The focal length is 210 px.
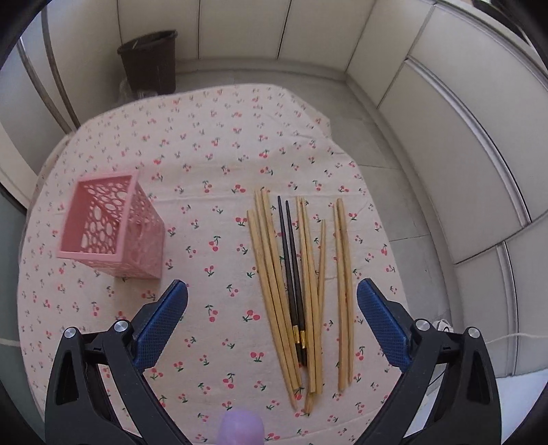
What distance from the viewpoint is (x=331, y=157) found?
324mm

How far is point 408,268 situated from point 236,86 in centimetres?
68.8

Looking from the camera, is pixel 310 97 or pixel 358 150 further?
pixel 310 97

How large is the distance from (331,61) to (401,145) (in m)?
0.635

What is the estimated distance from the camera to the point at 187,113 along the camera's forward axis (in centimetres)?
31.0

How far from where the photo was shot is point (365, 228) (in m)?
0.274

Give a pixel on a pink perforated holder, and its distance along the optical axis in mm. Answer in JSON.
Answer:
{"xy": [109, 229], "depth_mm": 188}

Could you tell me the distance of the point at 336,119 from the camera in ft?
2.705

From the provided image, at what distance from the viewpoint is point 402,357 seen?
0.181 feet

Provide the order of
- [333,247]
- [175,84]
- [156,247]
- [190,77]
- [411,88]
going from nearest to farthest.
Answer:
[156,247] < [333,247] < [411,88] < [175,84] < [190,77]

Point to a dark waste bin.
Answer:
(149, 61)

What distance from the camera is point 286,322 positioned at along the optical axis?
0.662 feet

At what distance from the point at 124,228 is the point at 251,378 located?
0.182 meters

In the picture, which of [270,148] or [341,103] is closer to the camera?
[270,148]

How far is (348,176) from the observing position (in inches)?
12.31

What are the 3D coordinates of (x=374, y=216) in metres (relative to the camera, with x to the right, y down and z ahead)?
(0.147, -0.011, 0.286)

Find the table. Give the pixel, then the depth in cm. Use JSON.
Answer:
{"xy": [212, 143], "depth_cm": 28.4}

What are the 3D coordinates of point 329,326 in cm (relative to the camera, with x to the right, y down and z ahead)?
(6.2, 11.5, 21.0)

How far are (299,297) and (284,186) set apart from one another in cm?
14.4

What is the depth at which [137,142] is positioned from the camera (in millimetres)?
266
